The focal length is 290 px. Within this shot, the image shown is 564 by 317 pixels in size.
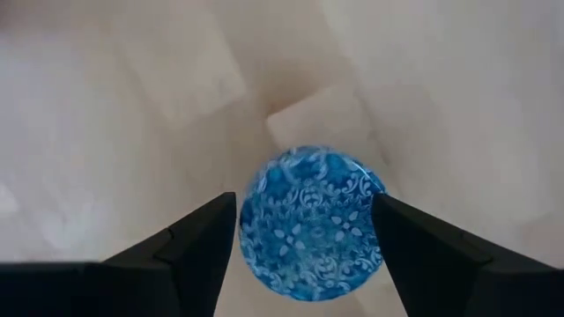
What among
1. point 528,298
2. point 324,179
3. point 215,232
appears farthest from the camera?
point 324,179

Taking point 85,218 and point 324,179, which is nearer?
point 324,179

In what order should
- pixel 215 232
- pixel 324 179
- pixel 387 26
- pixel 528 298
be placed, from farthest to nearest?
pixel 387 26, pixel 324 179, pixel 215 232, pixel 528 298

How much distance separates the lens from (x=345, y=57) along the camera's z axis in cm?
13.3

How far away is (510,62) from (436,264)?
0.11m

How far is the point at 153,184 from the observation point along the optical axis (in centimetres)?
15.0

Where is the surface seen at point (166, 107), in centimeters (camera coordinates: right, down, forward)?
(-5.7, -2.5, 14.1)

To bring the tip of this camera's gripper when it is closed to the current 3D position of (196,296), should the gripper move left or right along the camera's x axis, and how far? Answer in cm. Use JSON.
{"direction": "left", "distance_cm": 3.1}

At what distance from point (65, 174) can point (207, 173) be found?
0.255 feet

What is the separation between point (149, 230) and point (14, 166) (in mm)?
79

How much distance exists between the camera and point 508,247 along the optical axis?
0.15 metres

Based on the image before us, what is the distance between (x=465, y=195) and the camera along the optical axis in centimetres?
14.3

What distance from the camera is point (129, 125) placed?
0.473ft

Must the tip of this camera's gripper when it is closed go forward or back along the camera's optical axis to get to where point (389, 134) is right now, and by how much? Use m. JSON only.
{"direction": "forward", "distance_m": 0.030}

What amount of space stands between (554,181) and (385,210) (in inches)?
4.33

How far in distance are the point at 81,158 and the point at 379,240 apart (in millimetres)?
151

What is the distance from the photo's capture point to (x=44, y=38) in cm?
13.7

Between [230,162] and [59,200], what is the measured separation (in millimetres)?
98

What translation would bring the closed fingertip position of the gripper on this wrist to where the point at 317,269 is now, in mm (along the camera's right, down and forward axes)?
(4, 26, 5)

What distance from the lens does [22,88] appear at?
143 mm

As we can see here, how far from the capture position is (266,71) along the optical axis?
0.14 m

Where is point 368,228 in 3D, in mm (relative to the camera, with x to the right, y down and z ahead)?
(34, 27, 110)

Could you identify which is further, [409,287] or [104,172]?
[104,172]

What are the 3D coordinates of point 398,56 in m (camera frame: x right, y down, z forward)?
(0.055, -0.047, 0.131)

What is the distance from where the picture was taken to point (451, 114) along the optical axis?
135 millimetres

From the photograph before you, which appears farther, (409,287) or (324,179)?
(324,179)

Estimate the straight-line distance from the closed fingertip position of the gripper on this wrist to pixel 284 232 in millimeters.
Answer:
14
